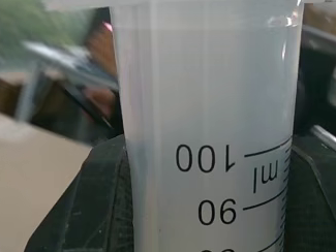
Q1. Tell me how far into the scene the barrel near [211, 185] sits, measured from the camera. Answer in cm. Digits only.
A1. 7.7

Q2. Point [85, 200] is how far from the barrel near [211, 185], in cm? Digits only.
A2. 2.3

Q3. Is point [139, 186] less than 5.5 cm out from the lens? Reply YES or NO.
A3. NO

